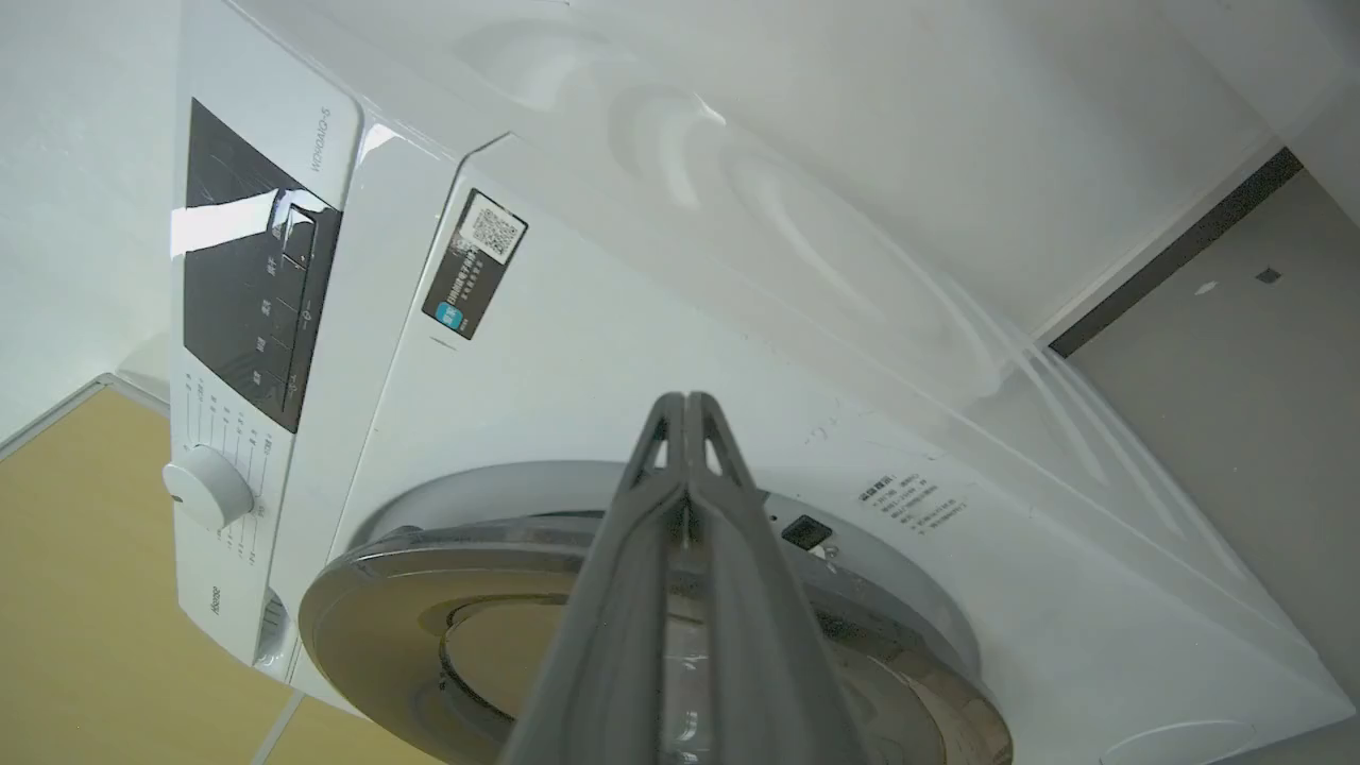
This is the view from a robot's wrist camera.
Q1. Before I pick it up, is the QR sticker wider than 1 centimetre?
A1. Yep.

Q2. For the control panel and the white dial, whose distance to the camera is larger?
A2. The white dial.

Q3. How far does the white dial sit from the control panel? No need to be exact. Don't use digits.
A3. Sixteen centimetres.

